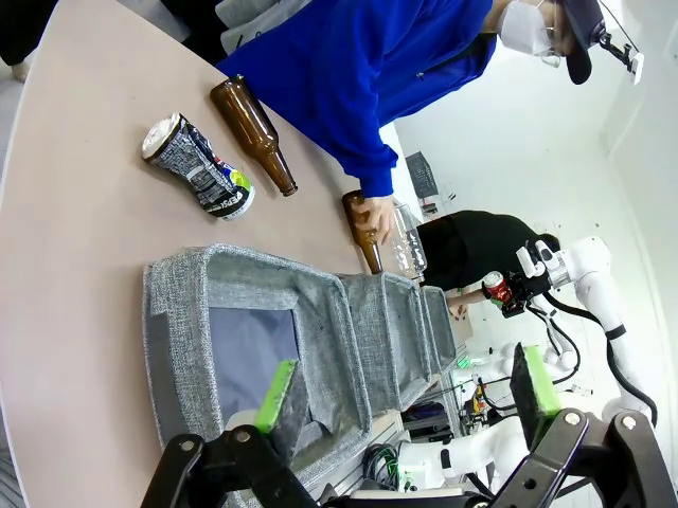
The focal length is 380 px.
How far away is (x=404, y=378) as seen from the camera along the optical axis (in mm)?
782

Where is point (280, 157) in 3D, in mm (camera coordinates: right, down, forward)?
(-85, -149, 541)

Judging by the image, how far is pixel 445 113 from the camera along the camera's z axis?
2568mm

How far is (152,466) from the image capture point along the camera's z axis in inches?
10.17

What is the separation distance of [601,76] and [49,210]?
10.126ft

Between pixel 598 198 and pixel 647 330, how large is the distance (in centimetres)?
125.1

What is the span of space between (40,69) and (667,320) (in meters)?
3.688

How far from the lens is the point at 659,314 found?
2401 mm

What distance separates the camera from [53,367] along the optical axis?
0.213 metres

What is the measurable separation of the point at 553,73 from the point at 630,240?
1.635m

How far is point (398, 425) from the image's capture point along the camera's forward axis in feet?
3.640

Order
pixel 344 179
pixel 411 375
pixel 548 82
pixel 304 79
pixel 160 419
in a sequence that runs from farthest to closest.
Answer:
pixel 548 82, pixel 344 179, pixel 411 375, pixel 304 79, pixel 160 419

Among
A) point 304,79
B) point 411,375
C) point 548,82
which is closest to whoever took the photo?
point 304,79

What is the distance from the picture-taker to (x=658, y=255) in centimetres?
237.4

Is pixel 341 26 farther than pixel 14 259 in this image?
Yes

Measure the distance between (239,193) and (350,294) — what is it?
0.250 meters

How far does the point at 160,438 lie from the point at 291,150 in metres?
0.545

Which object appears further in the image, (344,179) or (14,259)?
(344,179)

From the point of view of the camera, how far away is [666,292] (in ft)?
7.560

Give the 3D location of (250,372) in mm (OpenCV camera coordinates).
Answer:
(-99, 125, 408)

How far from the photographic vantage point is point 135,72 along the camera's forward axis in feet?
1.179

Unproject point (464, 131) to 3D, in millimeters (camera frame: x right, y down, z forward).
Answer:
(971, -991, 2753)

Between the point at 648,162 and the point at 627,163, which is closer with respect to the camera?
the point at 648,162
